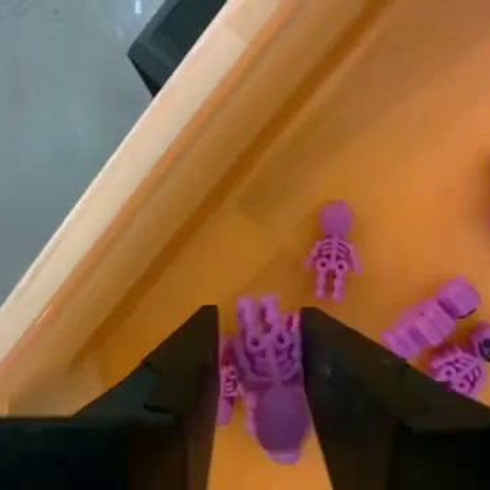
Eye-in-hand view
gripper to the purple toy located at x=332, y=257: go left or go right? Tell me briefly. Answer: Right, judging by the image.
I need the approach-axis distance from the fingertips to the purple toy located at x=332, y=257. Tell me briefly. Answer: Approx. 0.046 m.
